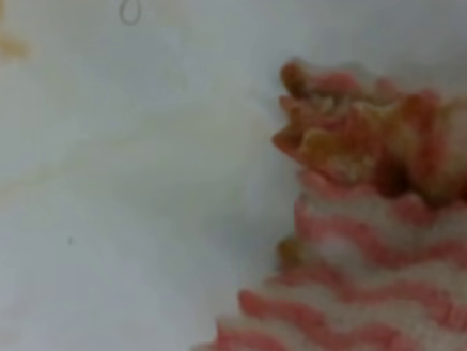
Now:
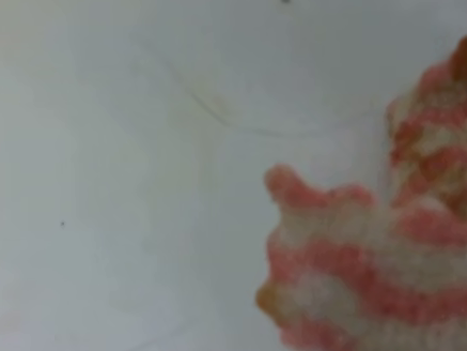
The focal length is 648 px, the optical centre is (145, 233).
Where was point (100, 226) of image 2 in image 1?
[112, 250]
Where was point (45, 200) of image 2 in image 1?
[52, 217]
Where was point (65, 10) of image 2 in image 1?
[92, 1]
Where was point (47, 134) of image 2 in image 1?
[60, 144]
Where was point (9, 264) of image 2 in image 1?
[8, 281]
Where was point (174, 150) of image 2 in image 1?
[201, 176]
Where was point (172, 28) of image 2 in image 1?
[214, 37]
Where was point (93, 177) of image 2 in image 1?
[108, 197]
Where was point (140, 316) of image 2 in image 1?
[146, 346]
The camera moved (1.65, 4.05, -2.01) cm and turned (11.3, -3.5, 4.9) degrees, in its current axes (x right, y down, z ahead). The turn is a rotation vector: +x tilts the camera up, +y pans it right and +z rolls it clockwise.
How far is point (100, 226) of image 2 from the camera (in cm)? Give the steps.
Match in image 1: (112, 250)
Lens distortion: small
Corrected for the turn = (112, 250) rotated by (-11.3, 3.5, -4.9) degrees = (159, 381)
Shift in y = 381 - 226 = 155 px
Pixels from centre = 381 - 233 = 148 px
Depth = (focal length · move down - pixels from centre · move ahead) / shift = (648 · 4.05 - 148 · (-2.01)) / 155 = (2624.4 - (-297.48)) / 155 = 2921.88 / 155 = 18.9 cm
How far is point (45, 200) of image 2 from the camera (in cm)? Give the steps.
Match in image 1: (52, 217)
Lens distortion: small
Corrected for the turn = (52, 217) rotated by (-11.3, 3.5, -4.9) degrees = (96, 352)
Shift in y = 352 - 200 = 152 px
Pixels from centre = 352 - 233 = 119 px
Depth = (focal length · move down - pixels from centre · move ahead) / shift = (648 · 4.05 - 119 · (-2.01)) / 152 = (2624.4 - (-239.19)) / 152 = 2863.59 / 152 = 18.8 cm
